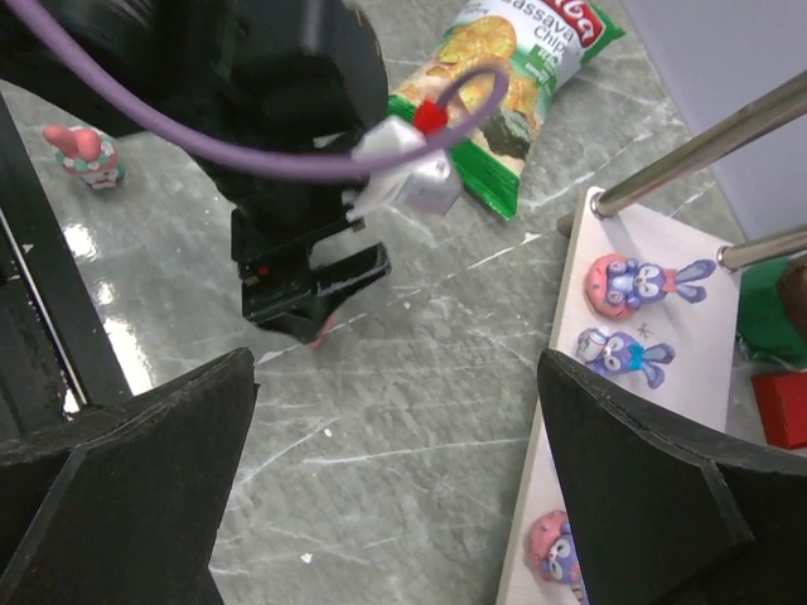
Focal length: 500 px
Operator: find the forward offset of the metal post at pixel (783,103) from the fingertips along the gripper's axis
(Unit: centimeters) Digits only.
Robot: 21.5
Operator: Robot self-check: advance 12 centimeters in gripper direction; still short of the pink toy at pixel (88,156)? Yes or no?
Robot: Yes.
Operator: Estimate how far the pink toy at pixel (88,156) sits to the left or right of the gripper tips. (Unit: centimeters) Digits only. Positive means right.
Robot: -25.6
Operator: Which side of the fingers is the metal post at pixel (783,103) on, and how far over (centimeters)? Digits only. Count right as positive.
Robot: 23.9
